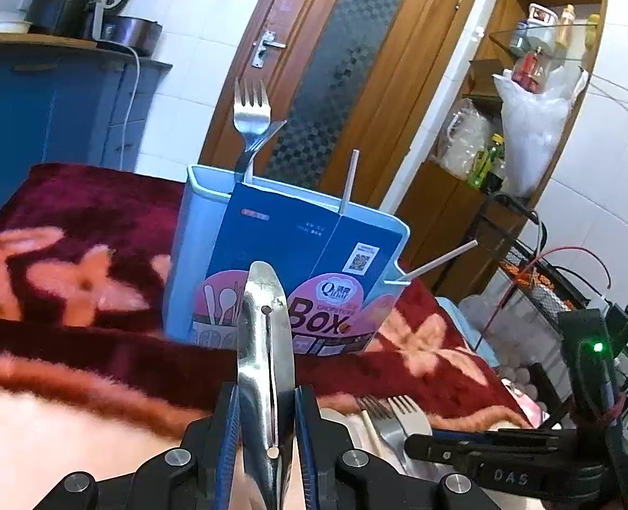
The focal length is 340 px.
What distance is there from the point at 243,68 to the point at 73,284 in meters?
1.341

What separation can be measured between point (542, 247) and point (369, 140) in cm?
99.1

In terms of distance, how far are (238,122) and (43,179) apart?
0.302 m

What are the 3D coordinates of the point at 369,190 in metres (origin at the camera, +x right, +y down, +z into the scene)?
(0.268, -0.314, 1.583)

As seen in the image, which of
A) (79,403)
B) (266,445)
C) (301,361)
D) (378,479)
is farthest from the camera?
(301,361)

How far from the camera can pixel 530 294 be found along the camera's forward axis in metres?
0.486

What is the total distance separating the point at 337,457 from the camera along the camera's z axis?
0.075 m

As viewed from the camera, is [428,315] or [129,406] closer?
[129,406]

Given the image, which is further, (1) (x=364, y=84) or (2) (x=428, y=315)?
(1) (x=364, y=84)

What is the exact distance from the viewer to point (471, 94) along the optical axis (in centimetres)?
119.6

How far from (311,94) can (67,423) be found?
1471 mm

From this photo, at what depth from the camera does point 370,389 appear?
0.837 feet

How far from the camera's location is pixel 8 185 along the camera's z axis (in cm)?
50.8

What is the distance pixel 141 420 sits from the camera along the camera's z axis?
0.481 ft

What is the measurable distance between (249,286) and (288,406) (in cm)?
5.2

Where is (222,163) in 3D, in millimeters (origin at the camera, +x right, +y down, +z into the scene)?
(-398, -422, 1440)

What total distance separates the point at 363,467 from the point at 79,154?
110.6cm

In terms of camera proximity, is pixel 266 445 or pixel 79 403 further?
pixel 79 403

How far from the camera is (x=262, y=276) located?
0.141 meters

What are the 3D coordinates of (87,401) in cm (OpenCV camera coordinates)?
(-12.2, 7.6, 13.8)

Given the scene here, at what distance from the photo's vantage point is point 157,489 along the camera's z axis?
0.056 metres

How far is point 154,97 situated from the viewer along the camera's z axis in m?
1.278

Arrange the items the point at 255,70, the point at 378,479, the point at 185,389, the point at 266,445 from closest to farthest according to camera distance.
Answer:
the point at 378,479 → the point at 266,445 → the point at 185,389 → the point at 255,70
